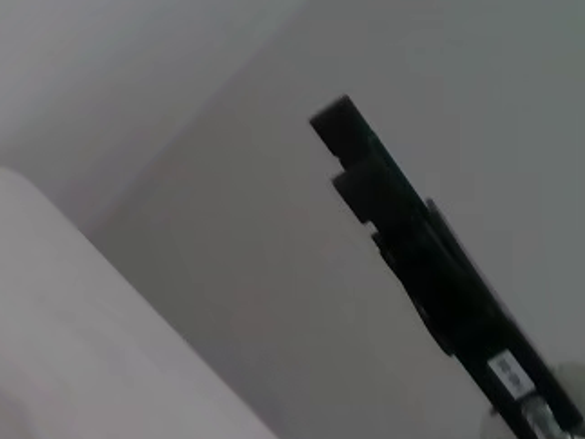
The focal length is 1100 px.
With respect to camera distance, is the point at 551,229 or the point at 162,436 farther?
the point at 551,229

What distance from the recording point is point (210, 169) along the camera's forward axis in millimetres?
957

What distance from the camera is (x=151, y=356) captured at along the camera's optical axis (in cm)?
71.9

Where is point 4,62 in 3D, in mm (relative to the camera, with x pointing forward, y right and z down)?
(652, -173, -95)

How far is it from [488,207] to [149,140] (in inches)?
11.11

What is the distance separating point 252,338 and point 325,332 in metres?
0.064

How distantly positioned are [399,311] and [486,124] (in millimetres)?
168

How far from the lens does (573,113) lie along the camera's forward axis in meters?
0.891

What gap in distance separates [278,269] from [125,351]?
278 mm

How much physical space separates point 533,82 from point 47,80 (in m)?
0.396

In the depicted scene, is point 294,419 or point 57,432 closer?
point 57,432

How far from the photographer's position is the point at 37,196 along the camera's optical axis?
789mm

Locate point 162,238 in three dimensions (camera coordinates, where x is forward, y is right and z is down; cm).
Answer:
(96.9, -11.5, 1.7)

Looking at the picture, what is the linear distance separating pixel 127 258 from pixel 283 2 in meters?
0.264

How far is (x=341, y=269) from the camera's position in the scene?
37.12 inches

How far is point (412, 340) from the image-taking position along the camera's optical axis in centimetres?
93.1

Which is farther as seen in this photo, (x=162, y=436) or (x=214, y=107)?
(x=214, y=107)

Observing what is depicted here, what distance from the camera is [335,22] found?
3.043ft

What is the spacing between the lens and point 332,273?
94.5cm

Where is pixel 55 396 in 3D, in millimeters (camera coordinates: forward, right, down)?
(577, -125, 94)

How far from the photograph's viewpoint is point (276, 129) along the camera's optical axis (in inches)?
37.21
